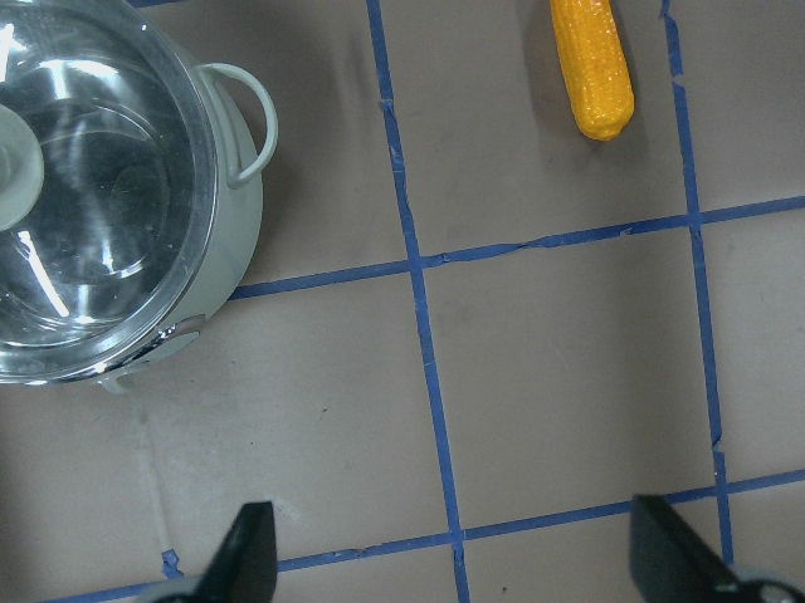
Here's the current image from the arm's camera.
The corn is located 381 mm from the end effector's fingertips.
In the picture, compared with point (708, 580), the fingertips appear higher.
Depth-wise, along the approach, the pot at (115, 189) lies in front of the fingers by 269 mm.
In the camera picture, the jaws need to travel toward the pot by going up.
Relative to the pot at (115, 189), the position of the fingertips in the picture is lower.
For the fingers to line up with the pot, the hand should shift 221 mm left.
